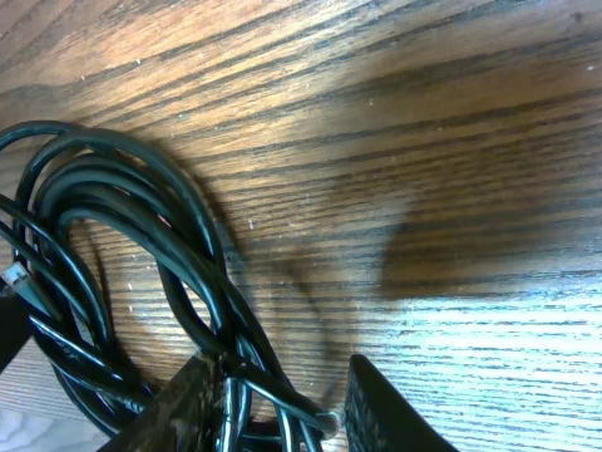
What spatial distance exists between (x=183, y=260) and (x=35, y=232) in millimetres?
72

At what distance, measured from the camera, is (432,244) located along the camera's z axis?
0.10m

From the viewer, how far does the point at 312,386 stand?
0.13 m

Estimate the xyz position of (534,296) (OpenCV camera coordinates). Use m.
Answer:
(0.054, 0.016, 0.094)

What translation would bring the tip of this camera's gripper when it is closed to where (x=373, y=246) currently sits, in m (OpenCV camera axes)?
(0.021, -0.029, 0.011)

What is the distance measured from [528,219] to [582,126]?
0.02 m

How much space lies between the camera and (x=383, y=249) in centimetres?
10.5

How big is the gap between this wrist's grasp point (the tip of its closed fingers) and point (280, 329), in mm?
35

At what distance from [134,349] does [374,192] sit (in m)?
0.12

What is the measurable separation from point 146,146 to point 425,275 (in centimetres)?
8.6

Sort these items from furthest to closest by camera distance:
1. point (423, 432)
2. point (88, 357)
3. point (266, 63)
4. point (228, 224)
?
point (88, 357), point (228, 224), point (266, 63), point (423, 432)

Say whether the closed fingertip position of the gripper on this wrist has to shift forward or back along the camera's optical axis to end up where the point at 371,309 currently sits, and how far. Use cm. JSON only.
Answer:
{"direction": "forward", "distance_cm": 1.8}

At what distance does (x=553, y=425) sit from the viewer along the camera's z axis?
4.11 inches

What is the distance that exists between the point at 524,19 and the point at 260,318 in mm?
103

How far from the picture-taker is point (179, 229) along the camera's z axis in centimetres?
11.7

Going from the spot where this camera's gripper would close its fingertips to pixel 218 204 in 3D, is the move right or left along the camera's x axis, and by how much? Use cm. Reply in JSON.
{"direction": "left", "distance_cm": 2.2}

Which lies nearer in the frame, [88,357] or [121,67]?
[121,67]

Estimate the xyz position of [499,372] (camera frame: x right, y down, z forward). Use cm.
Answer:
(5.1, 3.7, 10.5)

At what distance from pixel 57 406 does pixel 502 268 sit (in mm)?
235

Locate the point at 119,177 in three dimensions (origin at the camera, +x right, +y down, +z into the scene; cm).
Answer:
(-5.4, -1.4, 11.9)

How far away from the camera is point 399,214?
0.10 m

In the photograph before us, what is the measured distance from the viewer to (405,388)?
0.12m

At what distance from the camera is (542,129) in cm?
8.2

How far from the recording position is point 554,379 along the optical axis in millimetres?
100

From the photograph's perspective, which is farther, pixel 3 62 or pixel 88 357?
pixel 88 357

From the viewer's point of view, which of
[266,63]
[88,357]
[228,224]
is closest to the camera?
[266,63]

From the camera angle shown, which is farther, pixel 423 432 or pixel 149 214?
pixel 149 214
